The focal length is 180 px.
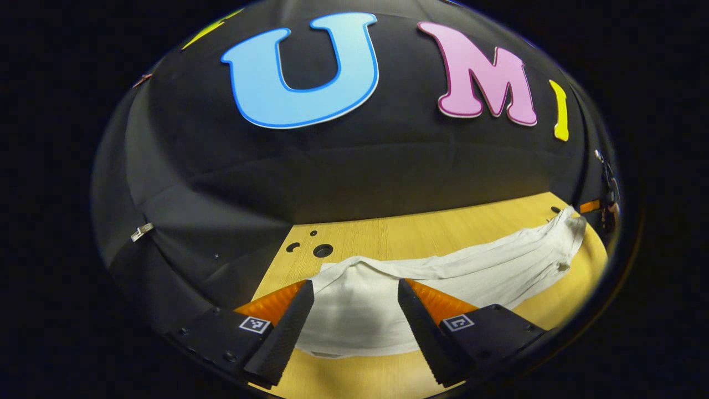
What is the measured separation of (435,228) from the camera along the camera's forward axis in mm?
455

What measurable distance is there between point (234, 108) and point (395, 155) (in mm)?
379

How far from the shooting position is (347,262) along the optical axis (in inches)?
13.28

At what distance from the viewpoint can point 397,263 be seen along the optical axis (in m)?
0.367

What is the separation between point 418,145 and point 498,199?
39.6cm

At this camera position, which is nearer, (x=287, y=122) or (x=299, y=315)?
(x=299, y=315)

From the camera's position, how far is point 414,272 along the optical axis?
0.319 m

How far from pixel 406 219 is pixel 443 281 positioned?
0.860ft

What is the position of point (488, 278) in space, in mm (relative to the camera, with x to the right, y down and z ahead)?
(271, 175, 250)

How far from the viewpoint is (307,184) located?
1.387 feet

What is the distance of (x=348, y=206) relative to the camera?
1.583 ft

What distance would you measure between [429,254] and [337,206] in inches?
10.95

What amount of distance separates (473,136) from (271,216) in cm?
60.9

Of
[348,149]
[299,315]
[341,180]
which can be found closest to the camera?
[299,315]

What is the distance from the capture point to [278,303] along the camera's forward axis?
96mm

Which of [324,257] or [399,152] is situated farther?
[324,257]

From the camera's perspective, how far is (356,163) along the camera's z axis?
1.251 ft

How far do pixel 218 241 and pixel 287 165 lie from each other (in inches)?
15.73

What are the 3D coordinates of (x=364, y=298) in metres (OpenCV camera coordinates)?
(0.017, 0.205, 0.285)

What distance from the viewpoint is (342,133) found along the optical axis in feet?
1.074

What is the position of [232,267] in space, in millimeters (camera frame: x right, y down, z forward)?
(-451, 274, 501)

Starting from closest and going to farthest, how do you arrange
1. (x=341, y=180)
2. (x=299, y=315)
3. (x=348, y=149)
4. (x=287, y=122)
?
1. (x=299, y=315)
2. (x=287, y=122)
3. (x=348, y=149)
4. (x=341, y=180)

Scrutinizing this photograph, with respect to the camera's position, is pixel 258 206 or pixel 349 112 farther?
pixel 258 206
